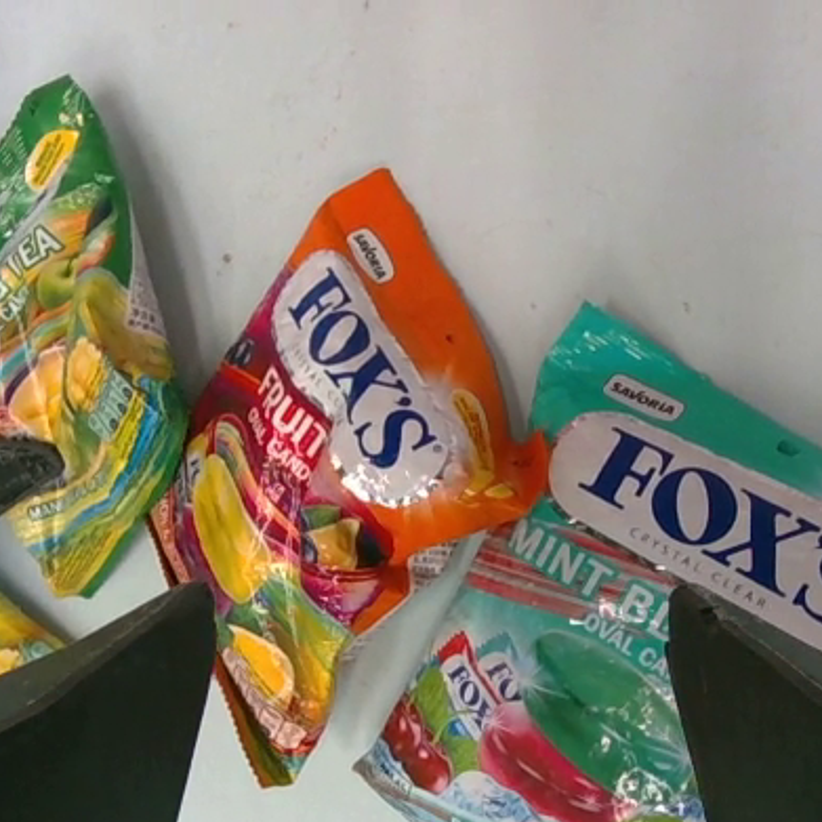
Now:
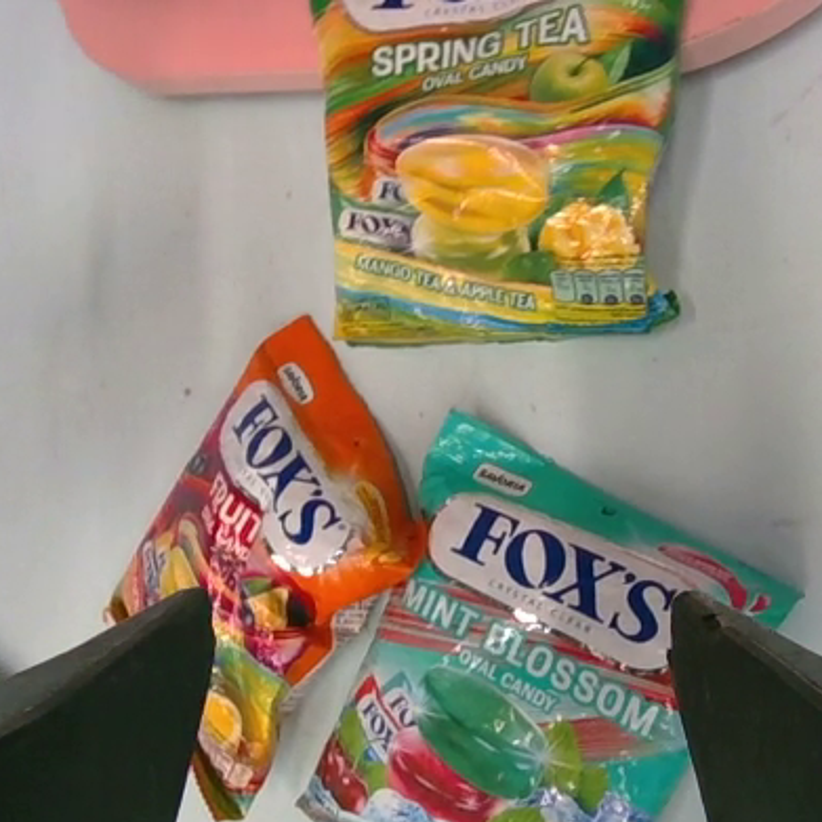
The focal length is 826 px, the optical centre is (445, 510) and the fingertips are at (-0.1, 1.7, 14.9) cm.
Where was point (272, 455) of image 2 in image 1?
[344, 349]
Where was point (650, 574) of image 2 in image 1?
out of view
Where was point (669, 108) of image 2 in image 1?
out of view
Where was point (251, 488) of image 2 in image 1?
[315, 390]
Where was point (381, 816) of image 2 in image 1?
[468, 802]
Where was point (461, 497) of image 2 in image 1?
[593, 417]
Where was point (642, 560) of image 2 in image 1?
out of view
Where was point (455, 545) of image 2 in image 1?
[584, 480]
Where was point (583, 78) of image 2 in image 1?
out of view
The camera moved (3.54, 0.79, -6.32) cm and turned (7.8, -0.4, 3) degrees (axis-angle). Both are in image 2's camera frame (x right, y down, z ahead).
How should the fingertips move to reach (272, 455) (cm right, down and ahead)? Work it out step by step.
Match in image 1: (344, 349)
Lens distortion: small
Corrected for the turn = (344, 349) rotated by (-7.8, 0.4, -3) degrees = (346, 469)
Parallax in x = 346 - 272 = 74 px
Pixels from centre = 346 - 445 = -99 px
Depth = (focal length · move right - pixels from centre · move ahead) / parallax = (826 · 3.54 - (-99) · (-6.32)) / 74 = (2924.04 - 625.68) / 74 = 2298.36 / 74 = 31.1 cm
Right of the camera = (x - centre x) · depth / focal length = (272 - 445) · 31.1 / 826 = -6.5 cm
Down from the camera = (y - centre y) · depth / focal length = (455 - 510) · 31.1 / 826 = -2.1 cm
From the fingertips = (right, down, depth) - fingertips = (-6.5, -2.1, 31.1) - (-0.1, 1.7, 14.9) = (-6.4, -3.8, 16.2) cm
Is that point where the fingertips would close? no
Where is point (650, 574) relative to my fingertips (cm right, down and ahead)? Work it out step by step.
Match in image 1: out of view, so can't triangulate
Estimated depth ≈ 25.3 cm
Right of the camera = (x - centre x) · depth / focal length = (650 - 445) · 25.3 / 826 = 6.3 cm
Down from the camera = (y - centre y) · depth / focal length = (574 - 510) · 25.3 / 826 = 2.0 cm
From the fingertips = (right, down, depth) - fingertips = (6.3, 2.0, 25.3) - (-0.1, 1.7, 14.9) = (6.4, 0.3, 10.4) cm
Is that point where the fingertips would close? no
